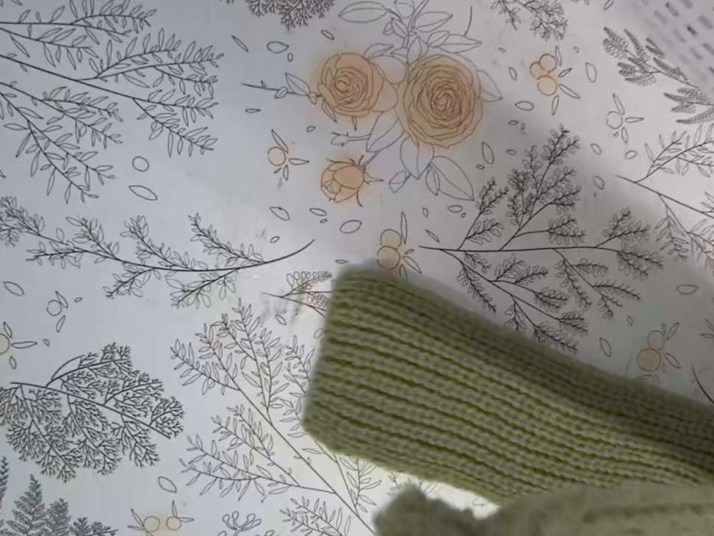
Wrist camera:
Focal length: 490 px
At what distance from the camera does pixel (346, 510) appear? (Unit: cm) Roughly is fine. Digits only.
Answer: 24
How far from the camera would you say pixel (389, 268) is? (Unit: cm) Roughly is fine. Digits only.
Answer: 24
What distance is pixel (322, 335) from the camera at? (Unit: cm) Roughly is fine. Digits only.
Answer: 24
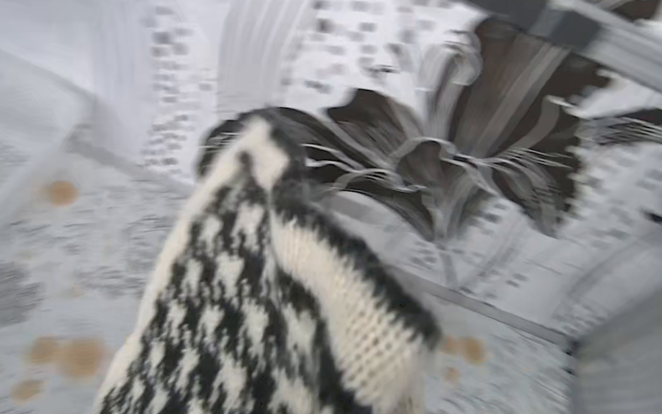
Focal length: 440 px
At what distance from the camera does pixel (457, 88) appear? (Unit: cm) Roughly is fine. Digits only.
Answer: 48
How far from the camera would you say pixel (30, 40) is? (Unit: cm) Roughly is fine. Digits only.
Answer: 57
What distance is pixel (576, 181) from the camera at? (Unit: cm) Roughly is fine. Digits only.
Answer: 52
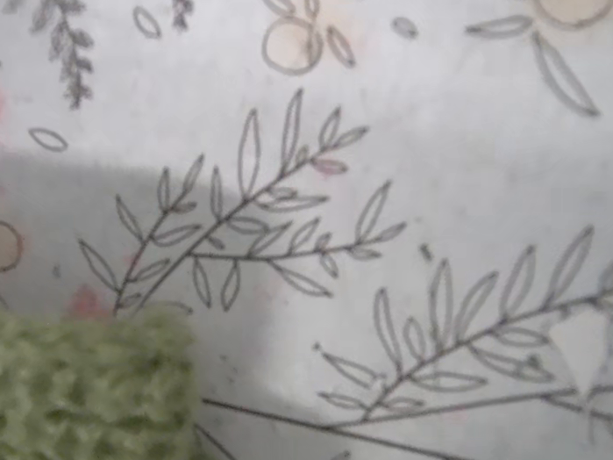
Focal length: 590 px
At what distance from the camera does pixel (575, 453) appear? (Unit: cm) Roughly is fine. Digits only.
Answer: 8
How far from the camera would you say pixel (217, 169) is? (Unit: cm) Roughly is fine. Digits only.
Answer: 9
What distance is pixel (543, 103) from the camera at? (Unit: cm) Roughly is fine. Digits only.
Answer: 8
